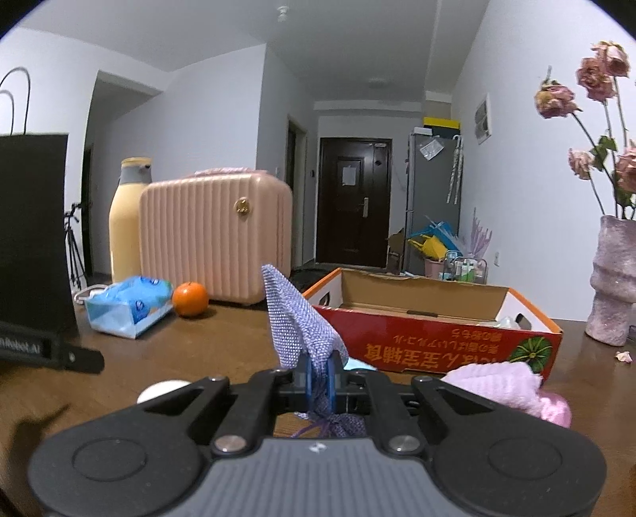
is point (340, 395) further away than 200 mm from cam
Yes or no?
no
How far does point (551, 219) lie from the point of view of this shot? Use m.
0.929 m
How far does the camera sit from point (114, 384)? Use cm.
25.3 cm
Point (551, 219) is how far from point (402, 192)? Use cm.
369.2 cm
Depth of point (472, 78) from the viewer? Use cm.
185.5 cm
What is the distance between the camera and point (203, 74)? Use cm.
241.9 cm
